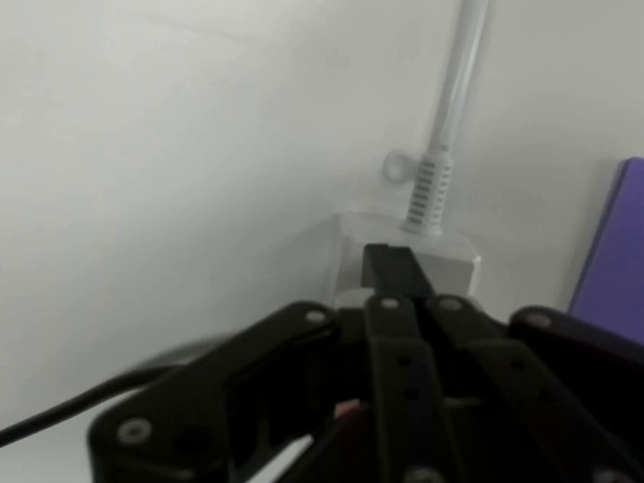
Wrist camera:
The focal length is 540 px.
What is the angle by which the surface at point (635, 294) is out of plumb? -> about 90°
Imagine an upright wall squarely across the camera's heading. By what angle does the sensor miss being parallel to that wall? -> about 74°
